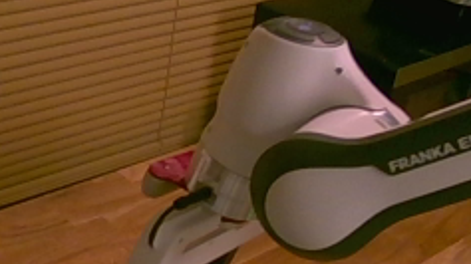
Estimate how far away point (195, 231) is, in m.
0.710
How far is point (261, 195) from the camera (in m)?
0.599
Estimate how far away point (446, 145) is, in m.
0.527
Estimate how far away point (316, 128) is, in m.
0.612
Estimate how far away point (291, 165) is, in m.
0.577
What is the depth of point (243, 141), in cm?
68.2
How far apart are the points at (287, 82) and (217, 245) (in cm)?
19.5
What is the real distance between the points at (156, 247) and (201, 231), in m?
0.046
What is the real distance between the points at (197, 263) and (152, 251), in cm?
7.2
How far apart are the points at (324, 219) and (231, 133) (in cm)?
14.6
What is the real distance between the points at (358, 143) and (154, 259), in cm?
22.5
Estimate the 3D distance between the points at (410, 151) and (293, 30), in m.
0.163
